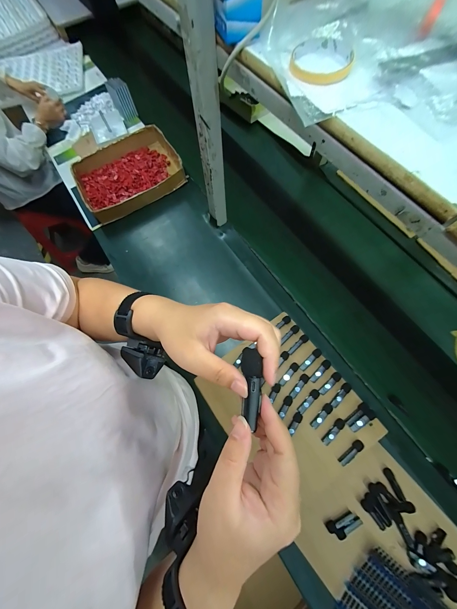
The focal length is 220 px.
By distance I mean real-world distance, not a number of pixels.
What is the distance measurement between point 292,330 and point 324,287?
259 mm

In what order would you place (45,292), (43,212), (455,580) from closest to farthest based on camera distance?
(45,292) < (455,580) < (43,212)

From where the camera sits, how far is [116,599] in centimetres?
17.9

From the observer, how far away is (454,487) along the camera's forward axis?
51.2 centimetres

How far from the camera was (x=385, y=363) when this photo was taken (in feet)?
2.204

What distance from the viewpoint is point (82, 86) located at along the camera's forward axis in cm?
105.0

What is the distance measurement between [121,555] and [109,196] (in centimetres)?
91.3

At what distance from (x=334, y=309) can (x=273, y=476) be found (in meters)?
0.677

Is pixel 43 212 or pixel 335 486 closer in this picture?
pixel 335 486

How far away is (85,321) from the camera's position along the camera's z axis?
30.1cm

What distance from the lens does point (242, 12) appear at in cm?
30.6

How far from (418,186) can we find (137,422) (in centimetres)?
40.3

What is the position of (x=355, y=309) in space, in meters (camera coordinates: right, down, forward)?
(0.407, 0.015, 0.720)

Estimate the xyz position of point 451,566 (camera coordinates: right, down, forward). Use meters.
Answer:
(0.459, 0.539, 0.461)

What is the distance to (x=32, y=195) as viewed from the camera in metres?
1.048

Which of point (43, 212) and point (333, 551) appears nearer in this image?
point (333, 551)

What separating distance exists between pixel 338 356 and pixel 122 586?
1.956 ft

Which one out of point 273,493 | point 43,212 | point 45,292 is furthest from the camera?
point 43,212

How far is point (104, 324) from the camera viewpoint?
306 millimetres

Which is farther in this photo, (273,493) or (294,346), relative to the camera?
(294,346)

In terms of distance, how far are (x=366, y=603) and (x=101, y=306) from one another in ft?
2.551

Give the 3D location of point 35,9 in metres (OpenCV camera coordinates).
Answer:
(-0.974, -1.491, 1.132)

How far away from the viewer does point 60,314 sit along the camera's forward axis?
268 millimetres
